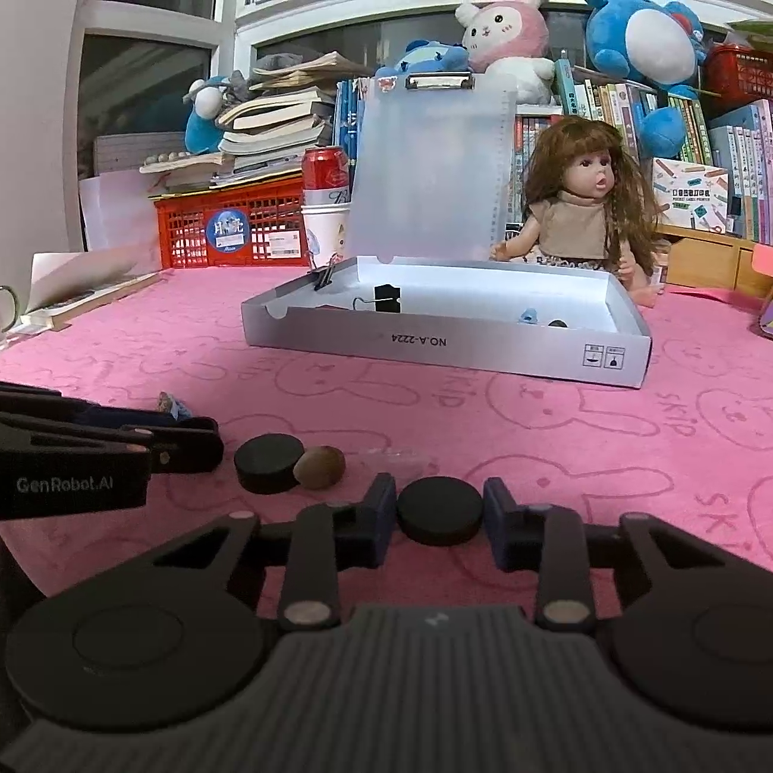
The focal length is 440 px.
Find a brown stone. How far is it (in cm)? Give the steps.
Location: (319, 468)
Edge pixels: (317, 446), (321, 489)
Size in pixels = sqrt((321 - 317)^2 + (489 - 446)^2) = 43 px
Physical size ≈ 1.8 cm
Depth = focal length * physical size / size in pixels = 440 * 1.8 / 43 = 18.4 cm
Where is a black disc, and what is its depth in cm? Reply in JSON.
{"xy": [438, 511], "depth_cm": 16.0}
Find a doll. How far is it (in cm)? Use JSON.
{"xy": [590, 205], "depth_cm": 48.0}
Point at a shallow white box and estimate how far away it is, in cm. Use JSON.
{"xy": [458, 333], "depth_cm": 28.0}
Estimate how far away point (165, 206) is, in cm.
68.2
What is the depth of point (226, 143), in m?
0.597
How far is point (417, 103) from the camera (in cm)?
54.2
